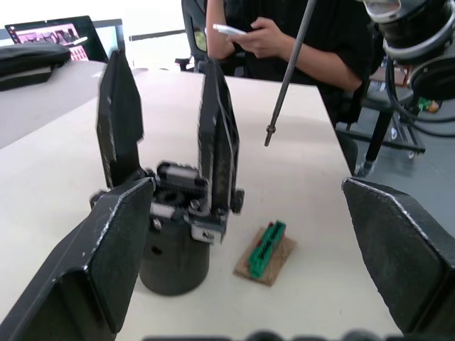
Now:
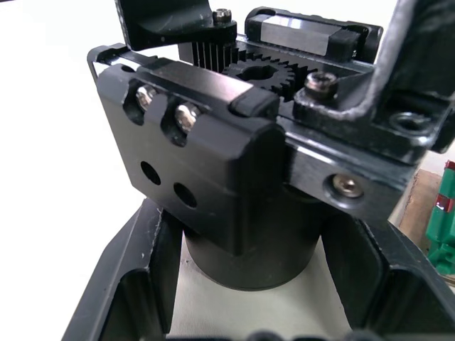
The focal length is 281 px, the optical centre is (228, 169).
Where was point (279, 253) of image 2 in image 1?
[173, 272]
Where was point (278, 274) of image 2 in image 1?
[175, 285]
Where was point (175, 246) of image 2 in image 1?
on the gripper
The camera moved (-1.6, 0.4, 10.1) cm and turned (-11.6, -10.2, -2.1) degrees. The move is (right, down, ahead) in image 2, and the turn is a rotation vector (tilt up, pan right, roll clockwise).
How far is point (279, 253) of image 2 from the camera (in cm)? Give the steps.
Same point in image 1: (173, 272)
Lens distortion: small
Without the rotation = (173, 272) rotated by (11.6, 10.2, 2.1) degrees = (223, 209)
Parallax in x = 223 - 279 = -56 px
Pixels from centre = 223 - 228 = -5 px
Depth = (focal length * move right - pixels from centre * move ahead) / parallax = (281 * (-1.6) - (-5) * 10.1) / (-56) = (-449.6 - (-50.5)) / (-56) = -399.1 / (-56) = 7.1 cm
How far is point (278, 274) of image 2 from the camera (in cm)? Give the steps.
Same point in image 1: (175, 285)
Lens distortion: small
Without the rotation = (175, 285) rotated by (11.6, 10.2, 2.1) degrees = (224, 220)
Parallax in x = 224 - 278 = -54 px
Pixels from centre = 224 - 228 = -4 px
Depth = (focal length * move right - pixels from centre * move ahead) / parallax = (281 * (-1.6) - (-4) * 10.1) / (-54) = (-449.6 - (-40.4)) / (-54) = -409.2 / (-54) = 7.6 cm
